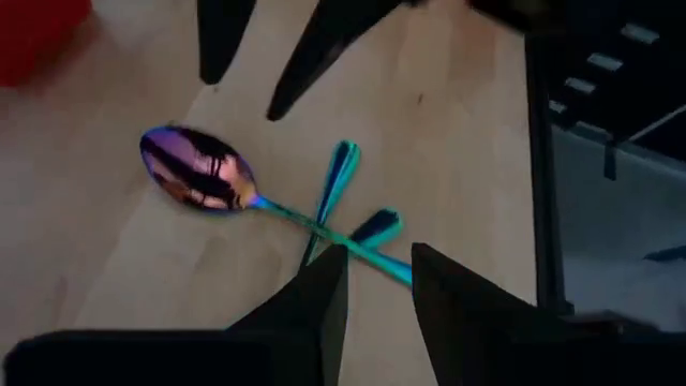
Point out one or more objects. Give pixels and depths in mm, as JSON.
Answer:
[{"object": "crossed teal handles", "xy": [338, 232], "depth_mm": 216}]

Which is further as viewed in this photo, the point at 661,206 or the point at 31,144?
the point at 661,206

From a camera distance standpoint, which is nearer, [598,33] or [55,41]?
[55,41]

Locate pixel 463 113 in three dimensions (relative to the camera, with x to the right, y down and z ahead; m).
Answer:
(0.097, -0.068, 0.284)

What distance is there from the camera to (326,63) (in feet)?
0.44

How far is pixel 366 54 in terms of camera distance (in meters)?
0.29

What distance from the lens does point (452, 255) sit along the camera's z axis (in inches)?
8.96

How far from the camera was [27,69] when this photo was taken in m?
0.21

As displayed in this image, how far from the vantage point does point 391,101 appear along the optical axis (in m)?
0.27

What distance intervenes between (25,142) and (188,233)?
0.11 metres

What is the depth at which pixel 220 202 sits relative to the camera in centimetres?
19.2

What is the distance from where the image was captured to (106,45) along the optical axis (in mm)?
233

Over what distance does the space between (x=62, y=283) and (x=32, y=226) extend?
0.04m

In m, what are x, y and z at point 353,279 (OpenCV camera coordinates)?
(0.004, 0.049, 0.205)

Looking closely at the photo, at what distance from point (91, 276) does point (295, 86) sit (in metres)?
0.14

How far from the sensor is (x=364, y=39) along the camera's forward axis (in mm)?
294

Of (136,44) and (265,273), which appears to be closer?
(265,273)

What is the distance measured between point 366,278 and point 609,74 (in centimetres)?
51.7
